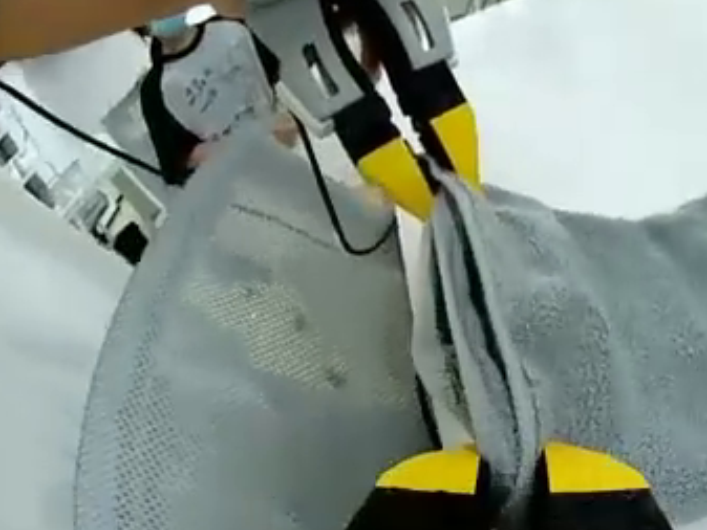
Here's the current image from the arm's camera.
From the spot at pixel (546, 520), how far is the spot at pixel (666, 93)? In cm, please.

Straight line: 41.0cm.

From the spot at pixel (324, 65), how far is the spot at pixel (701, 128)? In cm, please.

Straight line: 30.5cm.

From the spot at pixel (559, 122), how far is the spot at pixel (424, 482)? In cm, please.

Straight line: 37.9cm.

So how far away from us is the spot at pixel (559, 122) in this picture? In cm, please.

Looks like 36.9cm.

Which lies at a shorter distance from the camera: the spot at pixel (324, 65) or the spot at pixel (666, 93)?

The spot at pixel (324, 65) is closer to the camera.

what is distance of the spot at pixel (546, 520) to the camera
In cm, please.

About 6.9cm.

